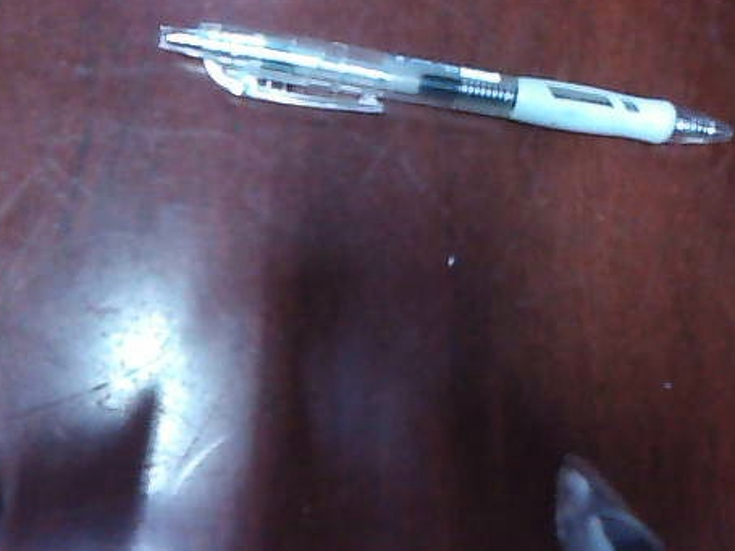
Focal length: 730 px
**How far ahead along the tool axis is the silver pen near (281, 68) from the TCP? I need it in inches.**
4.2 inches or so.

